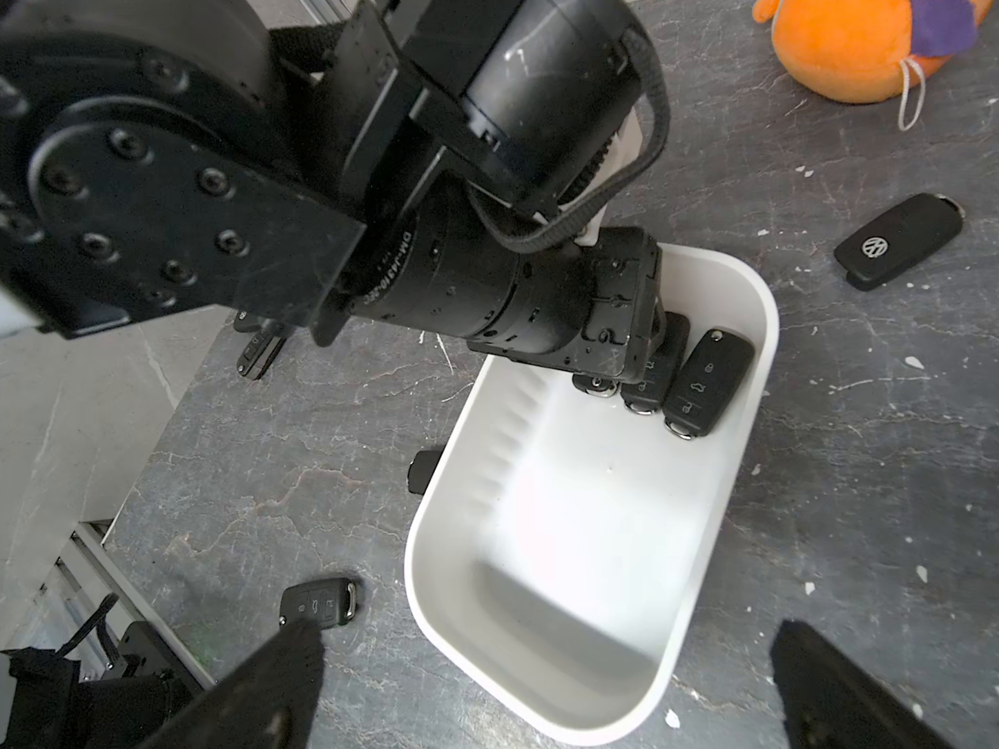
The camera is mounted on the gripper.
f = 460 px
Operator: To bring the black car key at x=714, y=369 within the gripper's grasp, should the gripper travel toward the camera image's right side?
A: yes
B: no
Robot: A: yes
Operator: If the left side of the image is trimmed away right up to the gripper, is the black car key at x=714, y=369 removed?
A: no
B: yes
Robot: A: no
